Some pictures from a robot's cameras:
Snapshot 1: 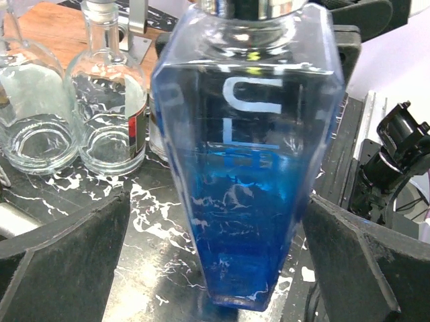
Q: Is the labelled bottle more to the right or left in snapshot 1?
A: left
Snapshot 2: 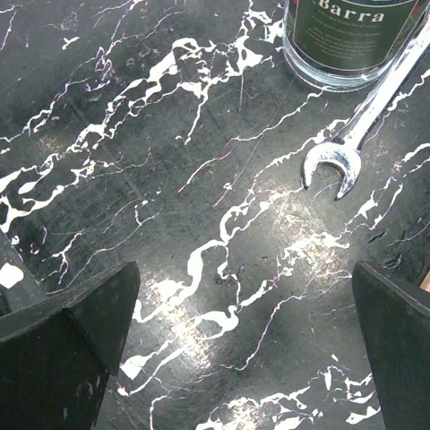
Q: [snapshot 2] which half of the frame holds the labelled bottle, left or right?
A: right
